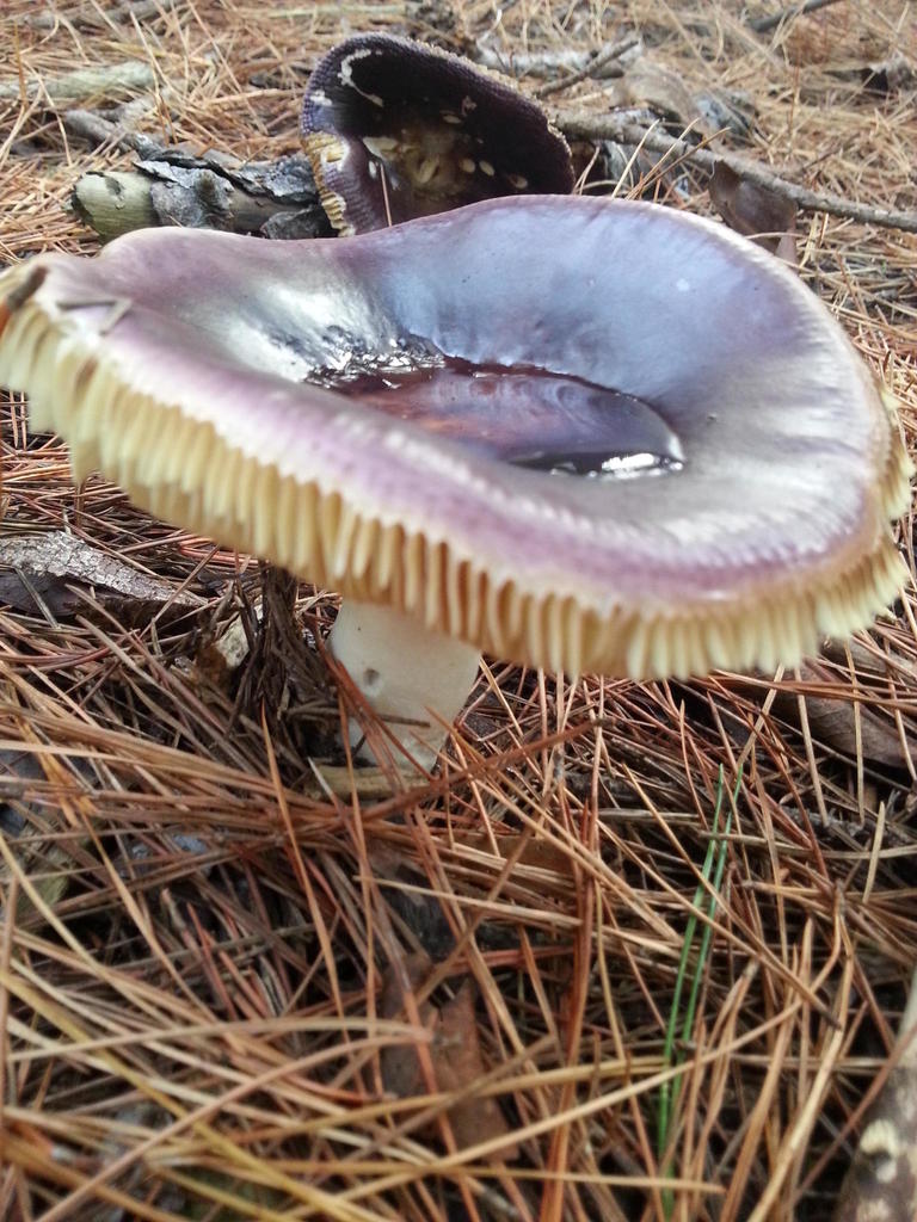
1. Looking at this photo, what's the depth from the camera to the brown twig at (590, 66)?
44.3 cm
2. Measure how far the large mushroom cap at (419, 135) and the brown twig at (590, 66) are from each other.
11.2 cm
